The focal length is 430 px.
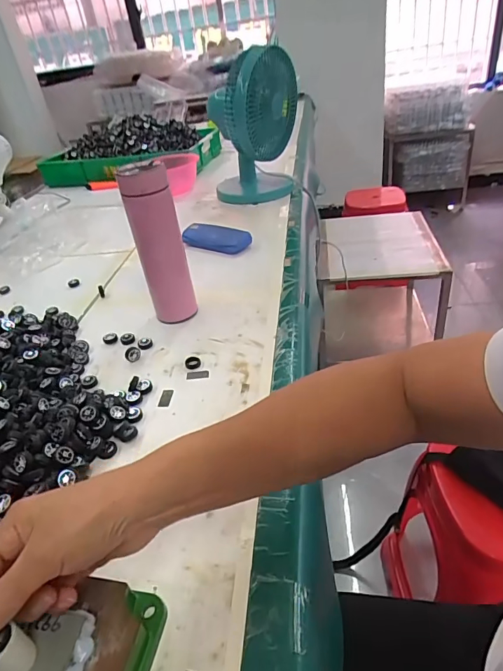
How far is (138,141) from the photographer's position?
1367 mm

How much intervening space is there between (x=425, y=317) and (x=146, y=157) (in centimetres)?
124.6

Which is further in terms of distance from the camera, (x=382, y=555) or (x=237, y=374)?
(x=382, y=555)

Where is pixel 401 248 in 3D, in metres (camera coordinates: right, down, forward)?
(0.491, -0.284, 1.421)

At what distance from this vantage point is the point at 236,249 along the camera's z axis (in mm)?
820

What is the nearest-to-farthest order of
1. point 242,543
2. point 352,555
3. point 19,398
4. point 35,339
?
point 242,543
point 19,398
point 35,339
point 352,555

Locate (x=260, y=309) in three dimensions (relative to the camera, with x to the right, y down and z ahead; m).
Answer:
(0.014, -0.039, 0.647)

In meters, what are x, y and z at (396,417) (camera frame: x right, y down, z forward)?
(0.109, 0.062, 0.326)

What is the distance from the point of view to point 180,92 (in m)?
2.47

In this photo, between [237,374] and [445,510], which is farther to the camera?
[445,510]

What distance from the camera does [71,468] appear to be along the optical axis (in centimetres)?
40.7

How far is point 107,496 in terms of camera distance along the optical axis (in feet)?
0.89

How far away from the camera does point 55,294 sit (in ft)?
2.59

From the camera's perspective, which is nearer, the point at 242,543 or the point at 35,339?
the point at 242,543

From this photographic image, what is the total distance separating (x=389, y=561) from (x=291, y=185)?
96.1 centimetres

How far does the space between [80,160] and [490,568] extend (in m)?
1.46

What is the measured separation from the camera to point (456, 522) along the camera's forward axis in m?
0.73

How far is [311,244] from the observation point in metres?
1.25

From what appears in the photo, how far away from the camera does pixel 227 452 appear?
29.6 cm

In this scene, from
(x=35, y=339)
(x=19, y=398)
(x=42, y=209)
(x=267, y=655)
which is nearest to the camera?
(x=267, y=655)

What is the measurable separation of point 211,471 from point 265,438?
0.04m

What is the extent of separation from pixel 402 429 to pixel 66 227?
88.6 cm

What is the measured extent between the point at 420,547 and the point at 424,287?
39.97 inches
